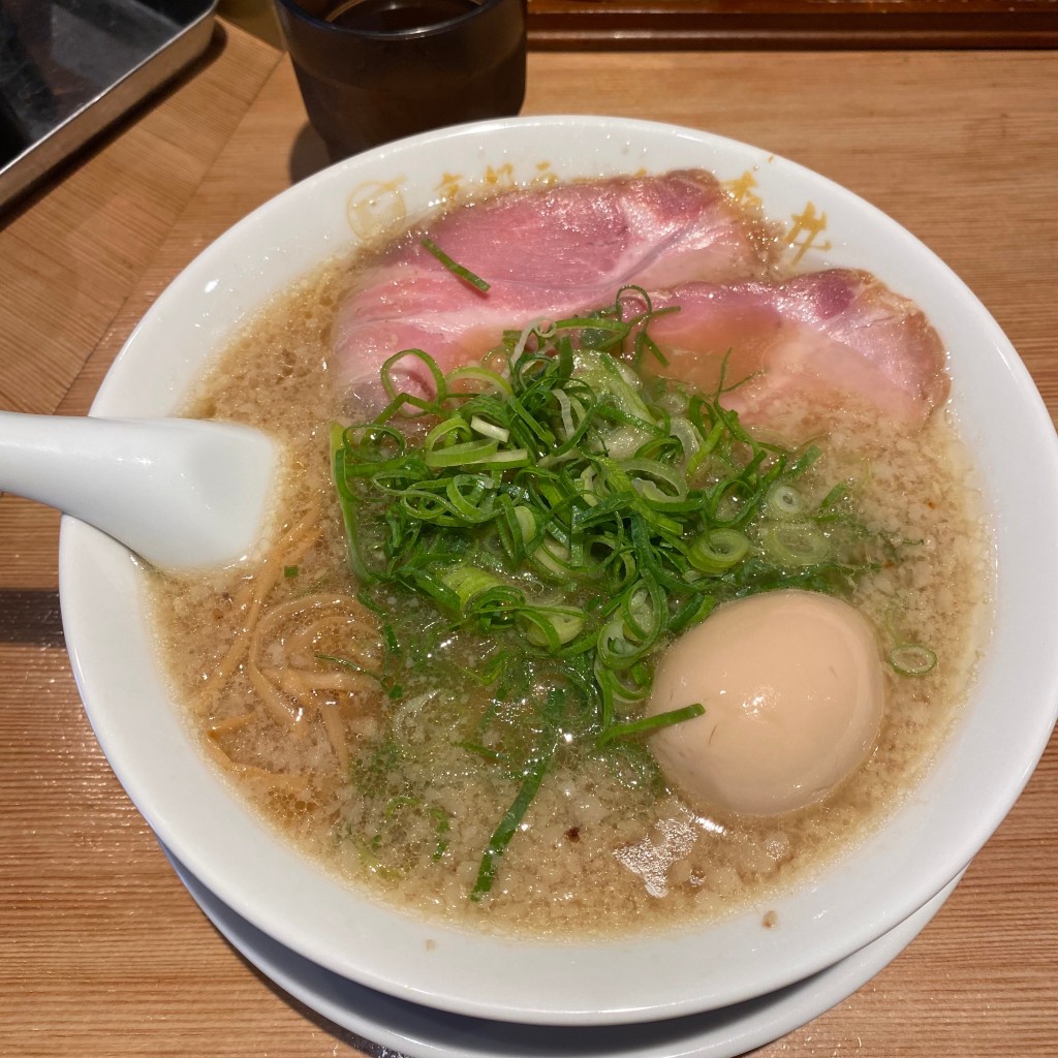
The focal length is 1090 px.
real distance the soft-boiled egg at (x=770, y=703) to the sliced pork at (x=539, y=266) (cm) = 11.8
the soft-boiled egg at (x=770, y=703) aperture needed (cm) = 4.6
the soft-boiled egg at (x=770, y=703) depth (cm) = 19.7
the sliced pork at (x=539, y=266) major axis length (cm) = 9.9
